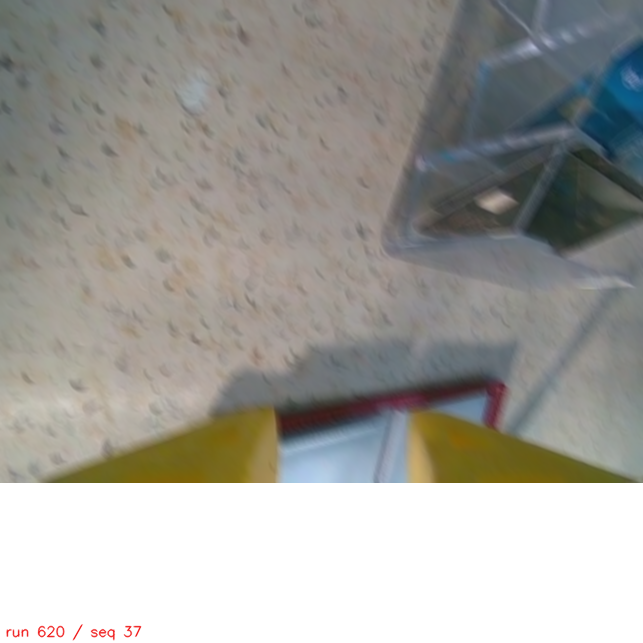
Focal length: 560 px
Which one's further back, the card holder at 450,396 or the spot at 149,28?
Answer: Measured from the camera, the farther of the card holder at 450,396 and the spot at 149,28 is the card holder at 450,396.
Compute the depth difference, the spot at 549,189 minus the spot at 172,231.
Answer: Compared with the spot at 172,231, the spot at 549,189 is farther from the lens by 3.2 cm.
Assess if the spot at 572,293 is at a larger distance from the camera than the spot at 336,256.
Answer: yep
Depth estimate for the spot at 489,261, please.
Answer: The distance between the camera and the spot at 489,261 comes out to 20.2 cm.
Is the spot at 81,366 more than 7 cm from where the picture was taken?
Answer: yep
